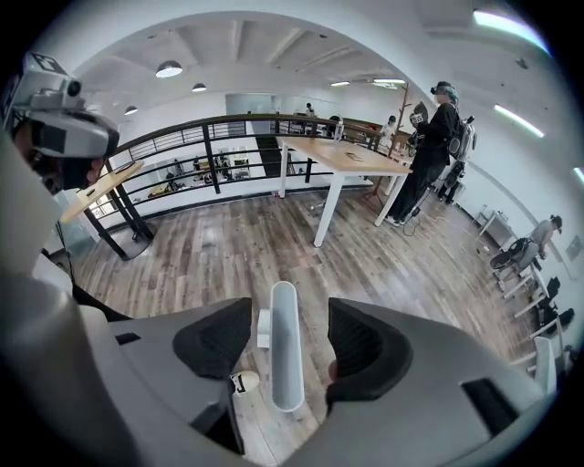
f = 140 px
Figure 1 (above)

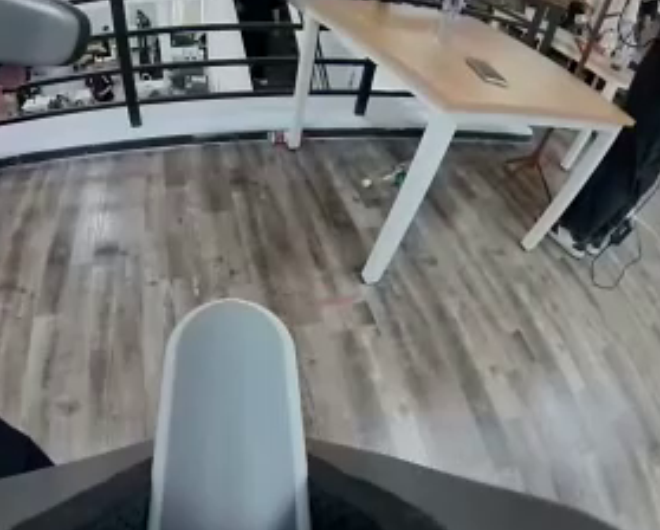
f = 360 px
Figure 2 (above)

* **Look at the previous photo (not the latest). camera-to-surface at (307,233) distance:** 4.5 feet
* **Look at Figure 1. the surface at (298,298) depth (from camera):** 3.0 feet
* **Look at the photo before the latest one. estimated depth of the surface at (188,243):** 3.8 feet
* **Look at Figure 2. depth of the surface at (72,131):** 4.8 feet
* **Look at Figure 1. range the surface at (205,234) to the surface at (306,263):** 3.3 feet
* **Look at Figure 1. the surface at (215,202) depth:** 5.3 feet
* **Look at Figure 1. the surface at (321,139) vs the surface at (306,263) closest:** the surface at (306,263)
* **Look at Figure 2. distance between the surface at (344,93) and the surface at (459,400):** 5.4 feet
